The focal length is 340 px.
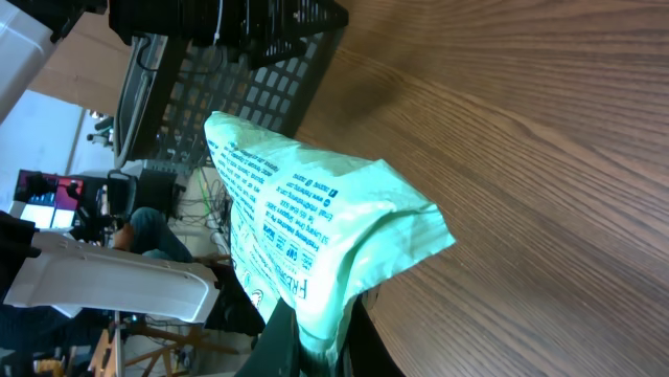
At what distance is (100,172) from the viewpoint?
3.036 meters

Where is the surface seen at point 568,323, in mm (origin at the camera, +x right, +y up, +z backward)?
(198, -114, -281)

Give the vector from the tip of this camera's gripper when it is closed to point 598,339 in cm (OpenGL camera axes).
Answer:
(21.0, -8.5, -16.9)

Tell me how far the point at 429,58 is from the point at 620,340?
0.362 meters

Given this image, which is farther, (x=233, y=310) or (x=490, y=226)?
(x=233, y=310)

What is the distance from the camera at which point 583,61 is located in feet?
1.025

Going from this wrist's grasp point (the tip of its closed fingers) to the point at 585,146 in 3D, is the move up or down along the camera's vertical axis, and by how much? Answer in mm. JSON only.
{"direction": "up", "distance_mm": 71}

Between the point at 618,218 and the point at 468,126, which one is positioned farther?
the point at 468,126

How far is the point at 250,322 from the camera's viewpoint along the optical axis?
1.479 feet

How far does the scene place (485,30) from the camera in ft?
1.306

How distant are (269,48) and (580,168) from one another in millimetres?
356

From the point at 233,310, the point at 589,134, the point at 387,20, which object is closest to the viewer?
the point at 589,134

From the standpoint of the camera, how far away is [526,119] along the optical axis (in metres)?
0.341

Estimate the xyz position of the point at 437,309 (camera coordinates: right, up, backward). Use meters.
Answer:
(0.116, -0.135, -0.372)

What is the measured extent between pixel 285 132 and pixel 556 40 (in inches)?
17.83

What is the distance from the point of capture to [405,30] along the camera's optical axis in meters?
0.500

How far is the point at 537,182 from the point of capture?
32.1 cm

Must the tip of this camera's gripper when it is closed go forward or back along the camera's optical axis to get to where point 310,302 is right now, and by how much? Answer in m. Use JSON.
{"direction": "back", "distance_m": 0.026}

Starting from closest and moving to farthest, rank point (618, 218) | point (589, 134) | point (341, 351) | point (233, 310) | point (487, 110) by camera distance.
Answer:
point (341, 351)
point (618, 218)
point (589, 134)
point (487, 110)
point (233, 310)

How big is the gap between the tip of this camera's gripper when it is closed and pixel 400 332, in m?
0.345

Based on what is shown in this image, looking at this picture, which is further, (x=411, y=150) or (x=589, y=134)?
(x=411, y=150)

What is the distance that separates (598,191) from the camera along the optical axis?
284 millimetres

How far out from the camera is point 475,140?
379 mm

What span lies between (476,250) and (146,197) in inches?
134.40

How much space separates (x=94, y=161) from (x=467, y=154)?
3.604m

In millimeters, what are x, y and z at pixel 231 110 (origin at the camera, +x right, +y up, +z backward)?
(-168, 128, -571)

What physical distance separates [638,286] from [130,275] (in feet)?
1.499
